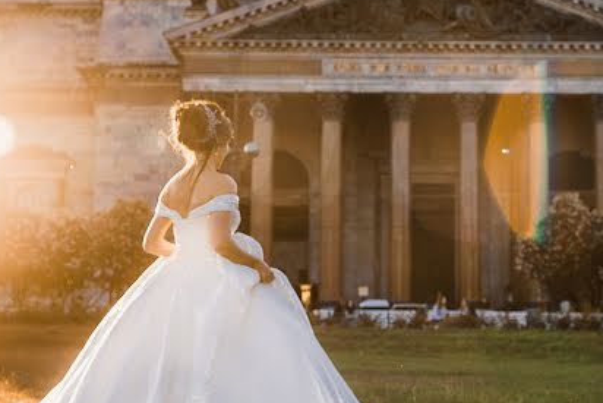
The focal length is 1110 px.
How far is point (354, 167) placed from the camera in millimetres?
44337

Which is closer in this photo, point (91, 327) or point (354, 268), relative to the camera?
point (91, 327)

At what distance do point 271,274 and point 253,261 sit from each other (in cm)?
13

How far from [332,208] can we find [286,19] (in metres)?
7.07

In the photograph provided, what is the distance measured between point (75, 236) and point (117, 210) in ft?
6.80

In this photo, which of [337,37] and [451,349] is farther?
[337,37]

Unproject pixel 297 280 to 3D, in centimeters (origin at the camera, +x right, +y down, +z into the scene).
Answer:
(-13, 309, 4362)

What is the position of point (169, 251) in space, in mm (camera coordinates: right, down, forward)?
(-779, 291, 6593)

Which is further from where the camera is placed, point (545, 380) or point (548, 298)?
point (548, 298)

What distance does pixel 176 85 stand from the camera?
142 ft

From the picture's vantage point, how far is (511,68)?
129 feet

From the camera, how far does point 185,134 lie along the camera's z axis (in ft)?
20.8

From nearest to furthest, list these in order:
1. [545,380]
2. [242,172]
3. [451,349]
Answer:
[545,380], [451,349], [242,172]

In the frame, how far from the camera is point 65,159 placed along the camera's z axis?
151 ft

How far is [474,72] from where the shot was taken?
3922 centimetres

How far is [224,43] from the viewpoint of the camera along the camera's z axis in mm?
39431

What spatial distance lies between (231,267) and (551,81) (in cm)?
3429

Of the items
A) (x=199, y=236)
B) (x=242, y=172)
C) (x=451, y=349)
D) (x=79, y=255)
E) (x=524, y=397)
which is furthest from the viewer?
(x=242, y=172)

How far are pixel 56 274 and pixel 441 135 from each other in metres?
17.5

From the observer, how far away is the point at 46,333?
87.8ft

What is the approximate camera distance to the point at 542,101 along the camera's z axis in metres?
39.0

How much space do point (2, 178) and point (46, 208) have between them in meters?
2.26

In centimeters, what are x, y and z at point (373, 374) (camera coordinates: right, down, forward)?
(107, 254, 1639)
